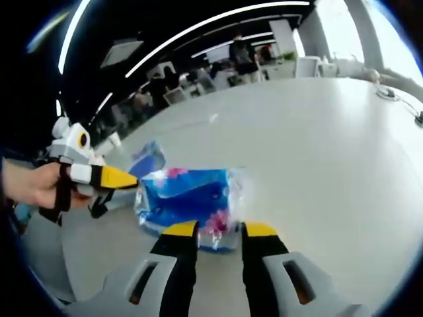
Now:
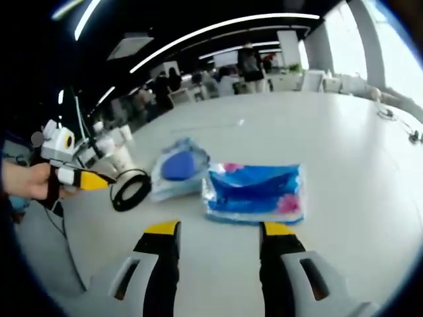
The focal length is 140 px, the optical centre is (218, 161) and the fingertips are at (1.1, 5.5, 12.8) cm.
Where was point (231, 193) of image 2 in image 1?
[165, 203]
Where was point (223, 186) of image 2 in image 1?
[154, 196]
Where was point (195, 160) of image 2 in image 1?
[153, 165]
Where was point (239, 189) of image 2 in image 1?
[170, 199]
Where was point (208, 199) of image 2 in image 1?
[140, 210]
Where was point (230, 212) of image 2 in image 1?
[161, 224]
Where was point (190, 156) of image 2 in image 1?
[152, 162]
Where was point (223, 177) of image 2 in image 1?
[159, 185]
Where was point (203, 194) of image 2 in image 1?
[135, 205]
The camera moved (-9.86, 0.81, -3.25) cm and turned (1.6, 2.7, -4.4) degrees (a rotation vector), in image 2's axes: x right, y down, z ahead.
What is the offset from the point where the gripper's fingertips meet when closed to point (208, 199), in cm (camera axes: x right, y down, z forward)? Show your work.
Same point in image 1: (140, 210)
Lens distortion: too large to triangulate
Depth by eye ≈ 18.3 cm
Right of the camera = (x - centre x) × depth / focal length = (208 - 218) × 18.3 / 140 = -1.3 cm
Down from the camera = (y - centre y) × depth / focal length = (199 - 161) × 18.3 / 140 = 5.0 cm
From the fingertips = (right, down, depth) - fingertips = (-1.3, 5.0, 18.3) - (1.1, 5.5, 12.8) = (-2.4, -0.5, 5.5) cm
Between the fingers? no
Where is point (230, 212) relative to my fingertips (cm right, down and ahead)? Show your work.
Same point in image 1: (161, 224)
Lens distortion: too large to triangulate
Depth by eye ≈ 17.4 cm
Right of the camera ≈ 1.6 cm
Down from the camera ≈ 6.6 cm
From the fingertips = (right, down, depth) - fingertips = (1.6, 6.6, 17.4) - (1.1, 5.5, 12.8) = (0.5, 1.1, 4.6) cm
Between the fingers? no
